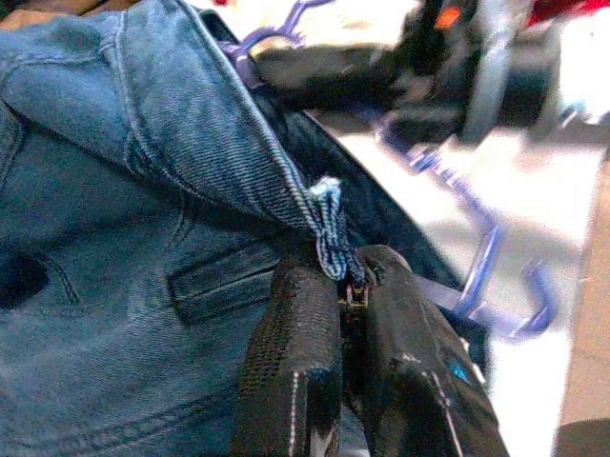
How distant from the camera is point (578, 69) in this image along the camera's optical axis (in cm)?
16.7

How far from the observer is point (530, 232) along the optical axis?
11.43 inches

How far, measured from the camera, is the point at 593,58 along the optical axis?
16.8 cm

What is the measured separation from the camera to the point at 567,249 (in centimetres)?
27.8

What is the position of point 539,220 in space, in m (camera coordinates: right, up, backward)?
(0.179, 0.009, -0.296)

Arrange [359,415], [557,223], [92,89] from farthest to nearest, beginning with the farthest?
[557,223] → [92,89] → [359,415]

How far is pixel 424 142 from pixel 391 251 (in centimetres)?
12.5

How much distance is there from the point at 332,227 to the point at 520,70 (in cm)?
14.2

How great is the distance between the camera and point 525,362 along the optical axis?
0.797 ft

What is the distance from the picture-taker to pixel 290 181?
83 mm

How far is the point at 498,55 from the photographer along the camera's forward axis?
0.545 ft

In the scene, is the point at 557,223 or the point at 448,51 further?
the point at 557,223

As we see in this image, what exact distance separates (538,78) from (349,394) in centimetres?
16.5

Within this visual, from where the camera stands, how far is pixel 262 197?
8.9 centimetres

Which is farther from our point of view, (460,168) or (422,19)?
(460,168)

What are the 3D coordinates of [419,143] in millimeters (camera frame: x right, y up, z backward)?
(56, 44, -194)

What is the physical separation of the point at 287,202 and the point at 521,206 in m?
0.284

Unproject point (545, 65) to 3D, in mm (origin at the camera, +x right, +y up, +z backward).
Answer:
(103, 72, -165)

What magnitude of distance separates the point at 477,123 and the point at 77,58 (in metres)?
0.178

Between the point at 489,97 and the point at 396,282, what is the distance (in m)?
0.138

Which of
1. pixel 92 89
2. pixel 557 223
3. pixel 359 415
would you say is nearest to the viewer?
pixel 359 415

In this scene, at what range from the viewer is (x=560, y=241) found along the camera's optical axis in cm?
28.3
